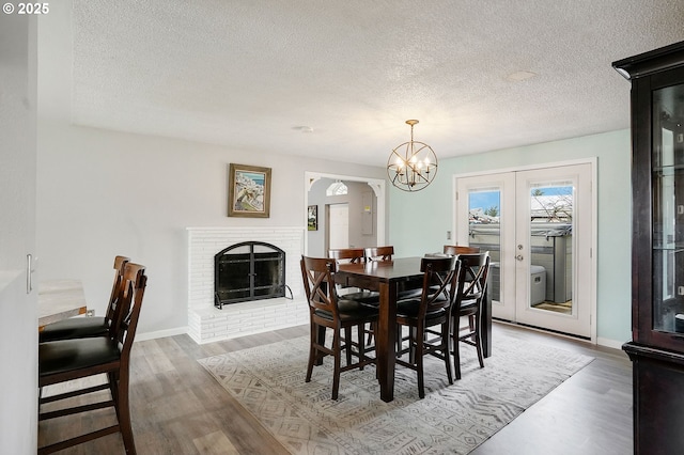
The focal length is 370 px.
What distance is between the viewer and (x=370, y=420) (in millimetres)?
2449

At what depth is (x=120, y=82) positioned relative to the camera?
2.69 meters

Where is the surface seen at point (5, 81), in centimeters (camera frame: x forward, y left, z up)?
(112, 103, 45)

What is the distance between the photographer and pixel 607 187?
4.07 metres

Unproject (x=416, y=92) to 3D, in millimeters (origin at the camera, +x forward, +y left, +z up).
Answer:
(2834, -575, 1046)

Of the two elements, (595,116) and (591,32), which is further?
(595,116)

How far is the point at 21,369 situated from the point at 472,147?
16.0ft

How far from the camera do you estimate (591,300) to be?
4.20 meters

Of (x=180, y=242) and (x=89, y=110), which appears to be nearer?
(x=89, y=110)

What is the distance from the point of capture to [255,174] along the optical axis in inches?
195

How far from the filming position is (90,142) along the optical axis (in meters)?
3.88

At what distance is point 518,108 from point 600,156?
164 cm

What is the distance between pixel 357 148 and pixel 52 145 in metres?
3.37

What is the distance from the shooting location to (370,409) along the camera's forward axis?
2.59m

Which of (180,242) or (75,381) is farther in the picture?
(180,242)

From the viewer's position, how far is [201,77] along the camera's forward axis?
8.52 feet

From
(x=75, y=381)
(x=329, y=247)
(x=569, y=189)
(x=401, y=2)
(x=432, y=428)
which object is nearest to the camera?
(x=401, y=2)

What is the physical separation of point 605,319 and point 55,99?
5.85 meters

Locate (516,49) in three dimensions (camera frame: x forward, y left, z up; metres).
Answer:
(2.17, -1.04, 1.05)

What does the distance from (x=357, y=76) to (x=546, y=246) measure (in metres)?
3.45

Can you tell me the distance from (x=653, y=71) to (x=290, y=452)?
2.58 meters

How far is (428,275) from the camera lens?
109 inches

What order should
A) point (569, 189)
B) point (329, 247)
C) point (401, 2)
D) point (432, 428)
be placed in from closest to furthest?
point (401, 2)
point (432, 428)
point (569, 189)
point (329, 247)
